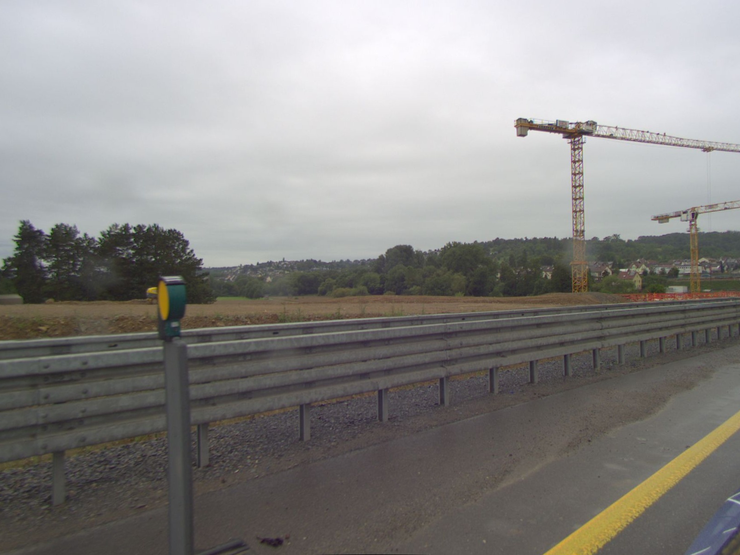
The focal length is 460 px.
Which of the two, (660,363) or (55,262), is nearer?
(660,363)

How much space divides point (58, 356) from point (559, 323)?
9.29 metres

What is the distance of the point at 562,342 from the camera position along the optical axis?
23.8 feet

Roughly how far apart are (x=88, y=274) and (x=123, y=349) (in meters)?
72.4

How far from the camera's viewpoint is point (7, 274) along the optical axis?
72.7 metres

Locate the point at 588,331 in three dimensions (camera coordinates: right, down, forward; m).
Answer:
(3.68, 0.87, 7.67)

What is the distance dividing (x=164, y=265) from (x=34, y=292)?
18.7 metres

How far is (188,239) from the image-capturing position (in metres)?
78.4

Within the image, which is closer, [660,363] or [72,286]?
[660,363]

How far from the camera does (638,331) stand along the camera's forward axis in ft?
29.4

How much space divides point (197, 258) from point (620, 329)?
255ft

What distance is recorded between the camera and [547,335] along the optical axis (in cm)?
688

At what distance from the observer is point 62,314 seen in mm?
10611

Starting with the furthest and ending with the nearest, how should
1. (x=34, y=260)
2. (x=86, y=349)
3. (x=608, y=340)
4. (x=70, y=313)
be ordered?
(x=34, y=260) > (x=70, y=313) > (x=86, y=349) > (x=608, y=340)

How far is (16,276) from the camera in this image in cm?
7095

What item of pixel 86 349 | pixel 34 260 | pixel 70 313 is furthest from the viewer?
pixel 34 260

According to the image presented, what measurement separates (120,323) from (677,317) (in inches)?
483

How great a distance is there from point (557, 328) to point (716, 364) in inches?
142

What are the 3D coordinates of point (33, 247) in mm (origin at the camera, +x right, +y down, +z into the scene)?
(-53223, -4595, 73269)

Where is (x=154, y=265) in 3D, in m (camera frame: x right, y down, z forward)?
(-34.51, -1.83, 73.98)

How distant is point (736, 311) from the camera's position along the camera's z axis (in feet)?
41.0

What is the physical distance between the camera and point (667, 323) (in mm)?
9716

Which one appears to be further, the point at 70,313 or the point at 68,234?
the point at 68,234
